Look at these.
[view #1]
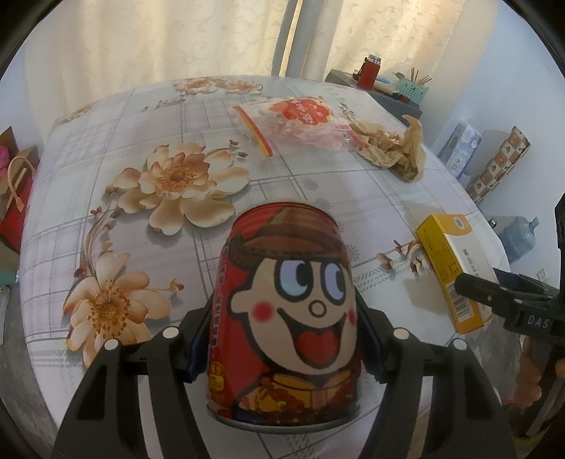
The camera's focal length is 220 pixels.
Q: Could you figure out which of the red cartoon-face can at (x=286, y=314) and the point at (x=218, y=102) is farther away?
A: point at (x=218, y=102)
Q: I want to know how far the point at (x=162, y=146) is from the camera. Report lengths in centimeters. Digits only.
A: 19.3
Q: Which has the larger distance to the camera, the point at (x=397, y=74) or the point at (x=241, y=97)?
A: point at (x=397, y=74)
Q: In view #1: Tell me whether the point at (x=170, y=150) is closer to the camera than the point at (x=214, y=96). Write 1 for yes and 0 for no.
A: 1
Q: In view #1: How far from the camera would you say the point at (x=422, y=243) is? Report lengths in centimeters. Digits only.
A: 18.2
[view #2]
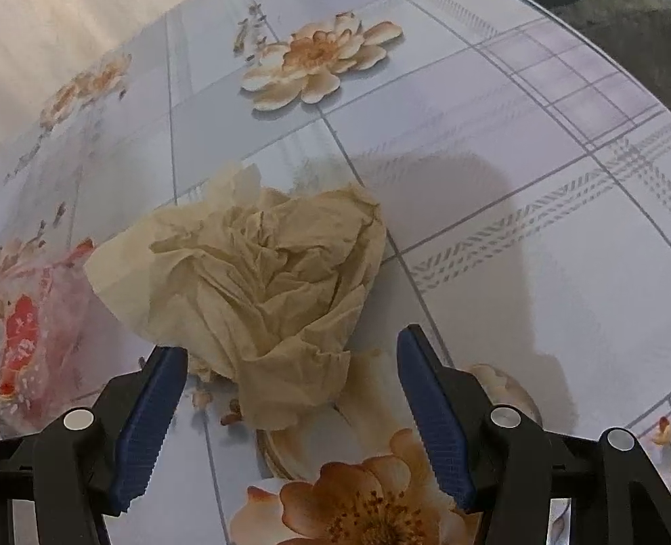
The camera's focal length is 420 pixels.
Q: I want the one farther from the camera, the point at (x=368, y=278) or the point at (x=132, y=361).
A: point at (x=132, y=361)
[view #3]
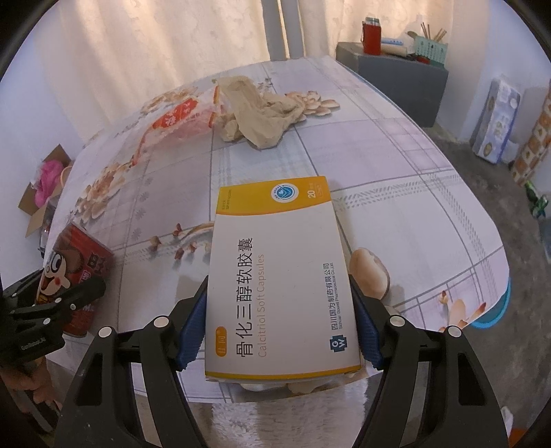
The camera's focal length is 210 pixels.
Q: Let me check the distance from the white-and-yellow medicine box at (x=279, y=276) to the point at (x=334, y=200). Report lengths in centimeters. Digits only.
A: 8.8
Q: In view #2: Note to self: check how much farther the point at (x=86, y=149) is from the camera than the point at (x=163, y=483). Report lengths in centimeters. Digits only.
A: 15.8
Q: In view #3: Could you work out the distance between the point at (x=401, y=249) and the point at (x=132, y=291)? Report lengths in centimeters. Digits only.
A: 21.6
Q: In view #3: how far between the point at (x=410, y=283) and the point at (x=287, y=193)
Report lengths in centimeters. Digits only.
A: 10.0
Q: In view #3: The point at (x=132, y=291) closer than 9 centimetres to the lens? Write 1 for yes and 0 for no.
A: 0
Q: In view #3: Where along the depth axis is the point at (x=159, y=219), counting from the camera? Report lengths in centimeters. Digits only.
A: 17.8
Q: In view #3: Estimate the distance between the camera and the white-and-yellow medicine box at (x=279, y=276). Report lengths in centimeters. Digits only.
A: 9.7
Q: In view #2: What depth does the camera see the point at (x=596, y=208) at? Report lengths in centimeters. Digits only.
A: 14.0
